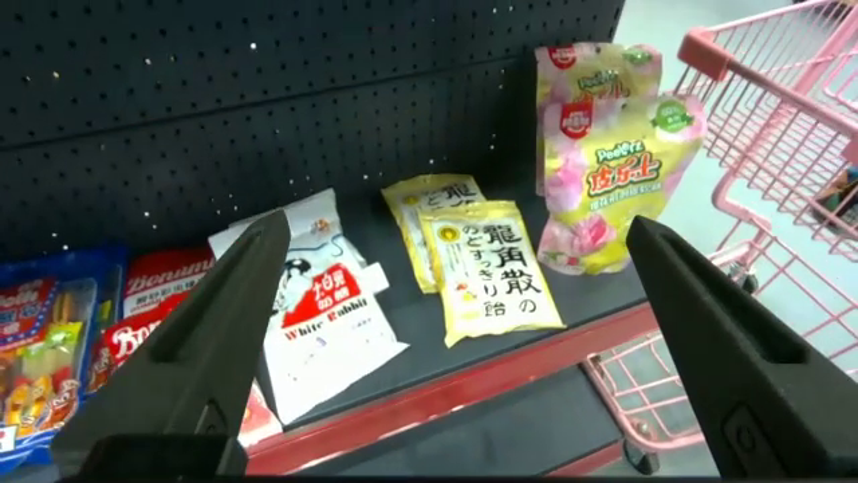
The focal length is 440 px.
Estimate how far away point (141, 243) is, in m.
0.532
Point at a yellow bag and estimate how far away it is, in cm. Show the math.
Position in the image: (492, 287)
Opposite edges: (438, 281), (535, 261)
Apparent span = √((535 − 438)² + (281 − 261)²) = 99 px
Physical span ≈ 11.9 cm
Depth = focal length × physical span ÷ apparent span = 440 × 11.9 ÷ 99 = 52.9 cm
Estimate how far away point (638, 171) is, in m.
0.459
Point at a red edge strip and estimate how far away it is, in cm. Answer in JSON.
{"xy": [338, 435], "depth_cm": 41.7}
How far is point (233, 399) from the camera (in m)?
0.090
